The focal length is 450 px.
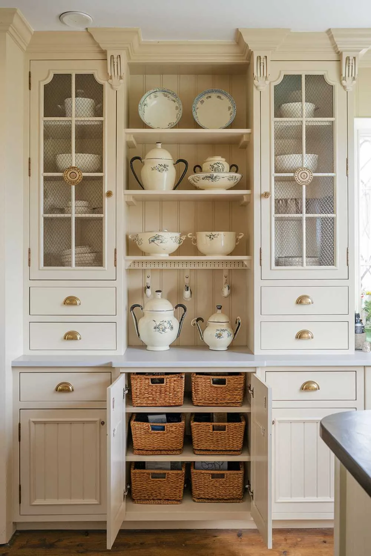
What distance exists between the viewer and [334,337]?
2369 mm

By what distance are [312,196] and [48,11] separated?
155 centimetres

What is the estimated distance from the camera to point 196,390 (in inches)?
88.0

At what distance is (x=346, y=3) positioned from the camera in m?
2.07

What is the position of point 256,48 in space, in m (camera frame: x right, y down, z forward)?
(0.36, -1.17, 2.31)

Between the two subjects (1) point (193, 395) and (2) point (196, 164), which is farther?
(2) point (196, 164)

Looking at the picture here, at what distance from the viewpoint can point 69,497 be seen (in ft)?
7.31

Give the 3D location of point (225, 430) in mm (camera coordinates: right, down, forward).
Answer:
(198, 754, 2234)

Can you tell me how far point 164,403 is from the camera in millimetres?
2229

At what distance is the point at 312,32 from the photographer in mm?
2320

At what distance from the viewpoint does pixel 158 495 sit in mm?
2246

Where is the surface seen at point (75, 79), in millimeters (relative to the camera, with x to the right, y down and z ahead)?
(-573, -1032, 2355)

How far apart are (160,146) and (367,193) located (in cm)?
129

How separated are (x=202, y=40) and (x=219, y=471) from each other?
2211 millimetres

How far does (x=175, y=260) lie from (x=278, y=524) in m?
1.45

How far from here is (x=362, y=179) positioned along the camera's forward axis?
2758mm

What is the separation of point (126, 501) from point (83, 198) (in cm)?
155

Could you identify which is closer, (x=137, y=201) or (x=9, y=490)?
(x=9, y=490)

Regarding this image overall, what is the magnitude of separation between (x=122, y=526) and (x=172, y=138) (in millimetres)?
2071

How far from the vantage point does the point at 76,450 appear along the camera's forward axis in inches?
87.7

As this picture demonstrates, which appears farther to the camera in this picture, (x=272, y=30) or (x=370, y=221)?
(x=370, y=221)
